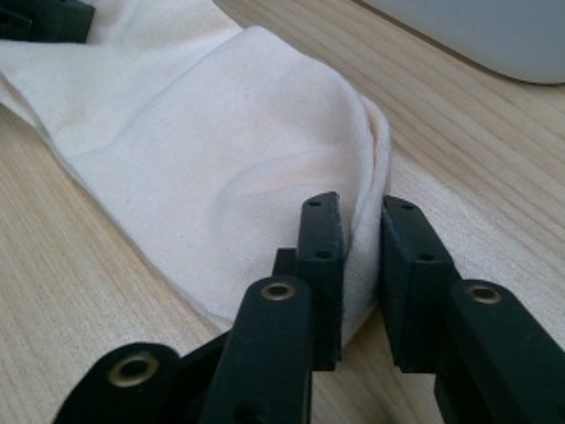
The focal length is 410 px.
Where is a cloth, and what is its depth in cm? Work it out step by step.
Location: (201, 126)
Endpoints: (123, 227), (288, 45)
Size in the image = √((288 - 123)² + (227 - 45)²) = 246 px
Actual size ≈ 7.1 cm
Distance from the camera = focal length × actual size / size in the image = 410 × 7.1 / 246 = 11.8 cm
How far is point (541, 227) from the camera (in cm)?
11.2
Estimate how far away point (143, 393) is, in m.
0.053
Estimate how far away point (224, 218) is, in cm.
10.1
